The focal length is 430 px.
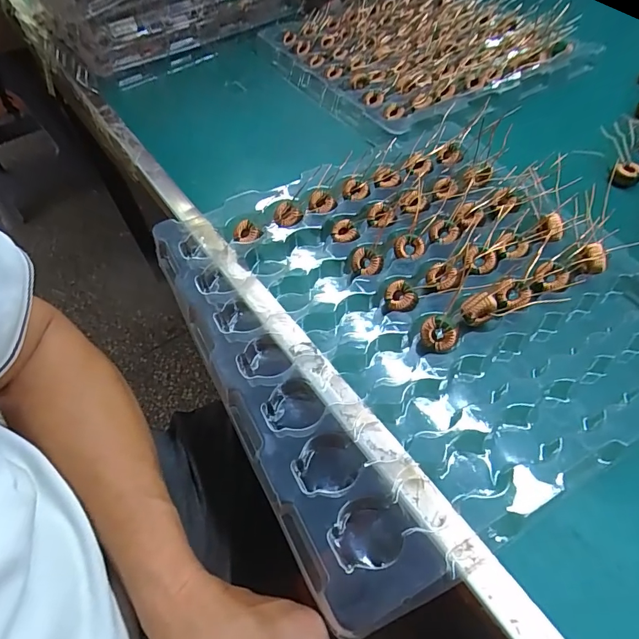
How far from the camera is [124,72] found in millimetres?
513

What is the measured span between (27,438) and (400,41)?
56.9 centimetres

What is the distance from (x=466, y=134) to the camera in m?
0.39

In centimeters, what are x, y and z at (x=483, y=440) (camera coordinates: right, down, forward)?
(8.8, 6.5, 23.5)

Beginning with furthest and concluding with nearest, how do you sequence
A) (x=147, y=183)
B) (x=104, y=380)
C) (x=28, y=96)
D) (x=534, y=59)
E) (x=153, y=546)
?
(x=28, y=96), (x=534, y=59), (x=147, y=183), (x=104, y=380), (x=153, y=546)

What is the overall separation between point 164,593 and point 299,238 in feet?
0.81

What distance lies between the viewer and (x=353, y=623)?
0.18 m

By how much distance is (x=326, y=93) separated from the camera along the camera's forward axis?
18.82 inches

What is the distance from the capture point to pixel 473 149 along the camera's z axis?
0.38 metres

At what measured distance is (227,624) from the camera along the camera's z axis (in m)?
0.23

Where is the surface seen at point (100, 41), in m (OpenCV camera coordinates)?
(-0.256, -0.325, 0.497)

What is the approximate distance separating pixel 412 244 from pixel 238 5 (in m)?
0.48

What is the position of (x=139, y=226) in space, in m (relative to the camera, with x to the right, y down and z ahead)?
(-0.482, -0.249, 1.144)

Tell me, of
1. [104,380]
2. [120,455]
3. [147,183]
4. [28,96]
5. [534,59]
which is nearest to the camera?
[120,455]

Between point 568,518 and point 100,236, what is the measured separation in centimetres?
149.7

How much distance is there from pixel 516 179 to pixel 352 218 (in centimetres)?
13.2

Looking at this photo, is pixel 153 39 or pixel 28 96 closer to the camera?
pixel 153 39

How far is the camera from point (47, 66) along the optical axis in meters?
0.57

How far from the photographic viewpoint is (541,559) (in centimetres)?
21.1

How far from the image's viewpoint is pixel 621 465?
0.767 feet

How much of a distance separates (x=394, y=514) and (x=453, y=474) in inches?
1.53

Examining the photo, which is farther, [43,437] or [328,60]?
[328,60]

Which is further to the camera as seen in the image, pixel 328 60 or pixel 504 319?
pixel 328 60
